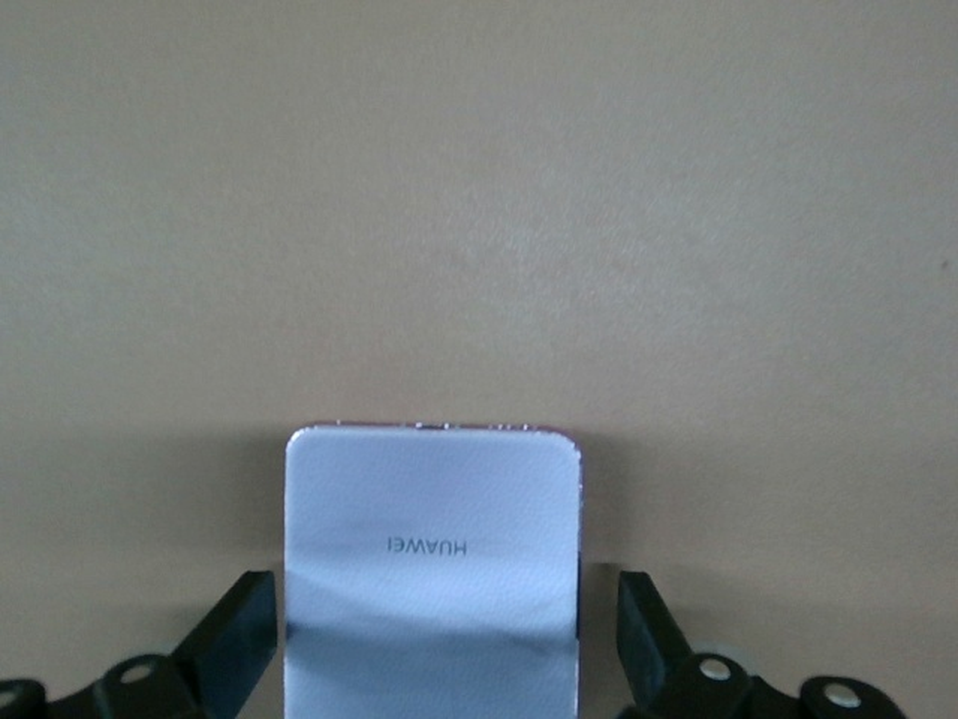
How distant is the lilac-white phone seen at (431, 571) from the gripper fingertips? 0.026m
